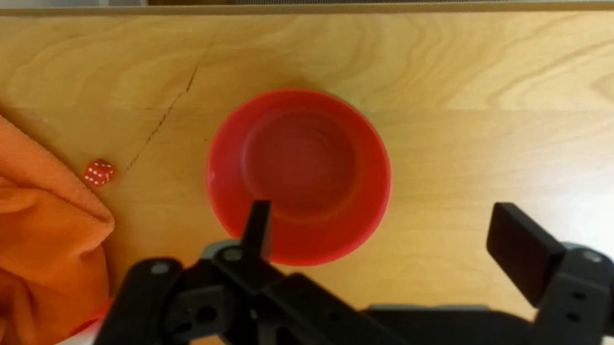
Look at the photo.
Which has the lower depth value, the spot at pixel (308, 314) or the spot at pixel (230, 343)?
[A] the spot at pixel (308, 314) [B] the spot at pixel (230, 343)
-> [A]
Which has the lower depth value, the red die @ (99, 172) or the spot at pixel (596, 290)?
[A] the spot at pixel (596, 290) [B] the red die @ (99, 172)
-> [A]
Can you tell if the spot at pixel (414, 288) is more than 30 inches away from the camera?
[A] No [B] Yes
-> [A]
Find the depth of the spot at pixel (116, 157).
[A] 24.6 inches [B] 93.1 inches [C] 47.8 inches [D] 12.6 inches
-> [D]
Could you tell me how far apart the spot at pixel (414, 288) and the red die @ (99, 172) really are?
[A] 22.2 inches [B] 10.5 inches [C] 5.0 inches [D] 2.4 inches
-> [B]
